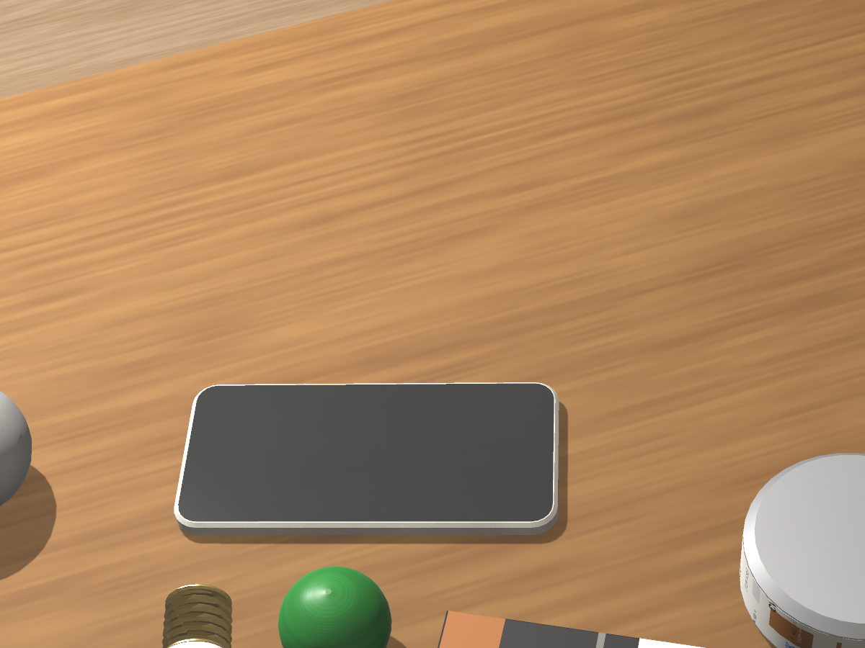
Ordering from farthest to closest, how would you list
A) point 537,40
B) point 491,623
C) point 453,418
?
point 537,40
point 453,418
point 491,623

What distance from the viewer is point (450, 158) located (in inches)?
35.46

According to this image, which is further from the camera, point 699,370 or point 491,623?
point 699,370

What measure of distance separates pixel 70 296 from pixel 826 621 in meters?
0.380

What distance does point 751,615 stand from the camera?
0.709 metres

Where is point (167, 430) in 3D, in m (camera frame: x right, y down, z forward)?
(-0.114, 0.046, 0.800)

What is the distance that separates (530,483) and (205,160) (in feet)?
0.858

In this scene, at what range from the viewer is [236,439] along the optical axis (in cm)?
78.3

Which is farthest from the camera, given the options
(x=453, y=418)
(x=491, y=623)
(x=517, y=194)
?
(x=517, y=194)

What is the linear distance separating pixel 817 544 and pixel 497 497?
132mm

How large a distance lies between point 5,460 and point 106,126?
9.60 inches

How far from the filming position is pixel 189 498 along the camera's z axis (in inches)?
30.08

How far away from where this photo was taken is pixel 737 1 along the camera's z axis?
3.162 ft

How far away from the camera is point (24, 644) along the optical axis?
73.2 centimetres

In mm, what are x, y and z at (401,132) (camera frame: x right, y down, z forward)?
(-15, -95, 916)

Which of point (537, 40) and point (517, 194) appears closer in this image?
point (517, 194)

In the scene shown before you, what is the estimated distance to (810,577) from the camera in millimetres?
685

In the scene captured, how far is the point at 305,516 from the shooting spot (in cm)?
75.3

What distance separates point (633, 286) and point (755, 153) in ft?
0.341

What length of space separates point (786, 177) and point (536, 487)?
0.721 feet

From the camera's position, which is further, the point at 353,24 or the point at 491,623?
the point at 353,24

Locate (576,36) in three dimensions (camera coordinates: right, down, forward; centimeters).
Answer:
(7.4, -14.8, 95.5)

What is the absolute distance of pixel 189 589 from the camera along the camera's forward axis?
69.5cm
